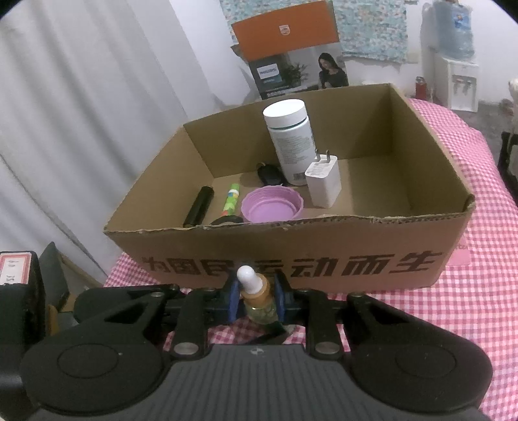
If a photographer sorted just the orange collar and the tall white jar into near and far layers, would the tall white jar go in the background or the foreground? the background
If fog creeps into the image from the bottom edge, which of the orange collar or the green tube is swallowed first? the orange collar
After exchanging the positions of the orange collar and the tall white jar, would the camera see the tall white jar as the more distant of the two? no
If some code reports x(the green tube) < x(the white charger plug) for this photo, which way across the image, left or right, does its x-axis run? right
Making a two-panel strip of the black cylinder at column 199, row 210 and the white charger plug arranged as they are in the photo, which panel goes on the left, the white charger plug or the black cylinder at column 199, row 210? the black cylinder
